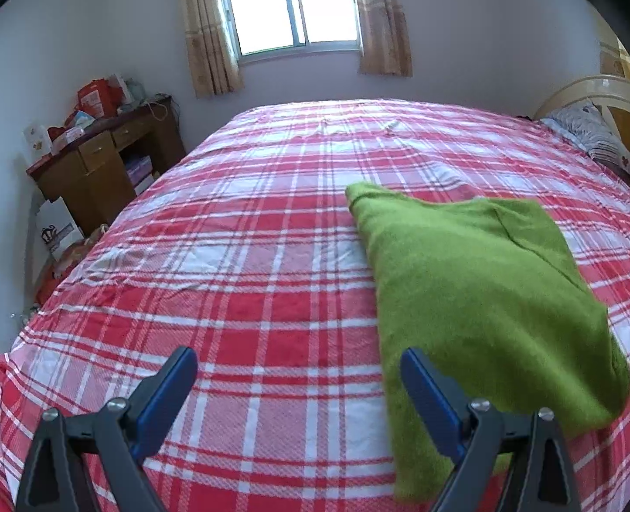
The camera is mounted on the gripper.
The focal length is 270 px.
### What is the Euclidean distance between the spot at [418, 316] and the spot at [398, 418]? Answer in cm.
5.9 cm

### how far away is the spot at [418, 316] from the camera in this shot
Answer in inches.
5.8 in

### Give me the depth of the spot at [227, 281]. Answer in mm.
245 mm

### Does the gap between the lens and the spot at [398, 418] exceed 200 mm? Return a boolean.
false

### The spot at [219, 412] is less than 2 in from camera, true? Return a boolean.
false

